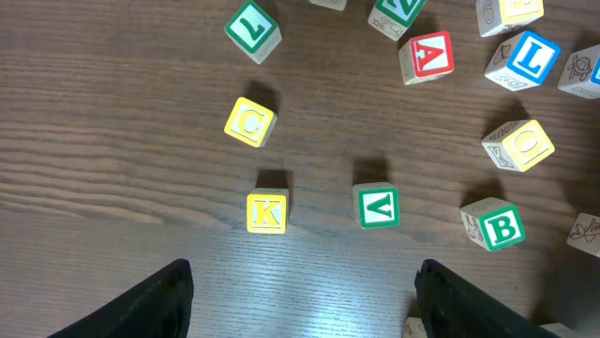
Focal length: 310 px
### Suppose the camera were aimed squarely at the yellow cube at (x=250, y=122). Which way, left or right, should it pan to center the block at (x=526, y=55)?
right

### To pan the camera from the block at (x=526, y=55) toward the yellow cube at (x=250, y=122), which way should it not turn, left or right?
right

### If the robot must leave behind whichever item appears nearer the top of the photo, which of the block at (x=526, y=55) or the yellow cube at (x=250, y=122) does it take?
the yellow cube

